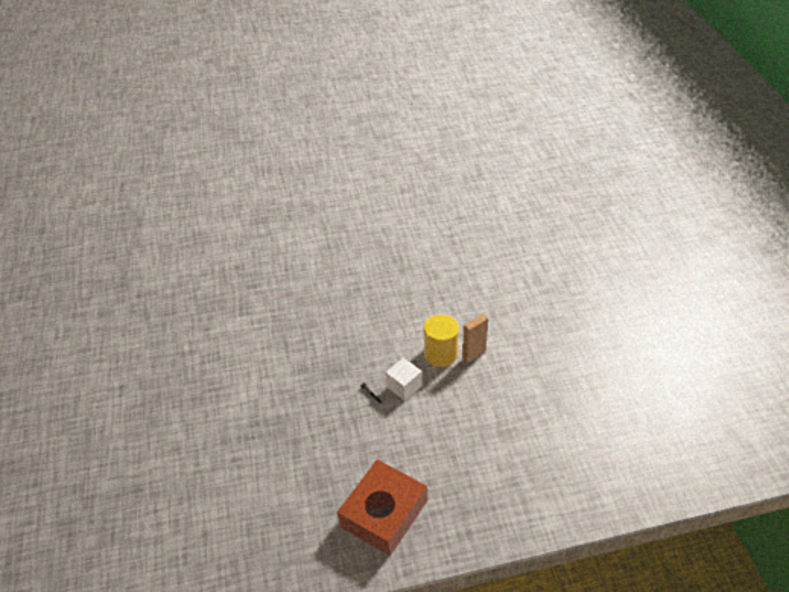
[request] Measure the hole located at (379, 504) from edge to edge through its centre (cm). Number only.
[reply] 2.7
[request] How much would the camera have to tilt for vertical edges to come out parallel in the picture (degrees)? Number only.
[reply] 46
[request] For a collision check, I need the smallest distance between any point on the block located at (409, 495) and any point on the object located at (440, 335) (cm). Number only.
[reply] 14.0
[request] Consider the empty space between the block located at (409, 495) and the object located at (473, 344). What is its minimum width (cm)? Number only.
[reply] 15.9
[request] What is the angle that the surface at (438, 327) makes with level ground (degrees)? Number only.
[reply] 0
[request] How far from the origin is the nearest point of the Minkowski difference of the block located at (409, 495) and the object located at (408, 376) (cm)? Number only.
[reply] 8.7
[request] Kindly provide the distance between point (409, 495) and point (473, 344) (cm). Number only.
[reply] 18.5
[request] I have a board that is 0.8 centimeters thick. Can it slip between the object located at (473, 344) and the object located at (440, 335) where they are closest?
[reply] nope
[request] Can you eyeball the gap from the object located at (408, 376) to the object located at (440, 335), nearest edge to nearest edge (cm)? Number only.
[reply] 2.7
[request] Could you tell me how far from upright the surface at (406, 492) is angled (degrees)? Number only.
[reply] 90
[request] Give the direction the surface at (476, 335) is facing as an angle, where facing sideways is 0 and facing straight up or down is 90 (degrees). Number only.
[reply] 1
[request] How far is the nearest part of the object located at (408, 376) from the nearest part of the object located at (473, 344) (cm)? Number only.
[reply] 5.5
